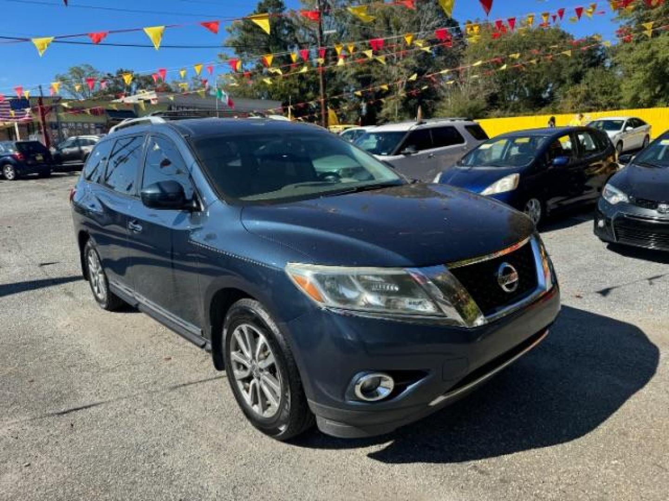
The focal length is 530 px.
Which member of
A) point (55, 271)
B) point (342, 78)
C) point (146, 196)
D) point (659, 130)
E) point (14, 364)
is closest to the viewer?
point (146, 196)

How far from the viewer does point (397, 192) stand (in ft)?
11.4

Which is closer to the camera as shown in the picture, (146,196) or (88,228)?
(146,196)

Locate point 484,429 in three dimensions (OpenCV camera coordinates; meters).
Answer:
(0.82, 0.98, 2.91)

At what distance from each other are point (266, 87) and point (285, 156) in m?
54.4

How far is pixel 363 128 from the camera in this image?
48.5ft

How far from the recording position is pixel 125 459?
9.39ft

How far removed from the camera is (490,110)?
164ft

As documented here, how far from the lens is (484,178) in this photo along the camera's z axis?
788 centimetres

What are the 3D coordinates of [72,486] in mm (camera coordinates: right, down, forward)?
(-1313, 1188, 2670)

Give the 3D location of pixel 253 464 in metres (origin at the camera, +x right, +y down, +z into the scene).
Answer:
(-0.42, 1.11, 2.76)

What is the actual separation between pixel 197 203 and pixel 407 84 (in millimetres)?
50672

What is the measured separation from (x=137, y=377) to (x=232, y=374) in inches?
42.0

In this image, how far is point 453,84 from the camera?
4925 cm

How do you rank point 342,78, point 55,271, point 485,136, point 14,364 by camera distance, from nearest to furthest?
point 14,364
point 55,271
point 485,136
point 342,78

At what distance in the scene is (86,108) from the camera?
38.2 m

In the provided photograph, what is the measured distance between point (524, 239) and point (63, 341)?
3.86 meters

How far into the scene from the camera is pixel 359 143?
12297mm

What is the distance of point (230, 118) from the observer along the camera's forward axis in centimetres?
445

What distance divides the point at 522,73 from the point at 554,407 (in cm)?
5225

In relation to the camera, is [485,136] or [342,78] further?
[342,78]

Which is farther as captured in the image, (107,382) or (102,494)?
(107,382)

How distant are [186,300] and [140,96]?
115 ft
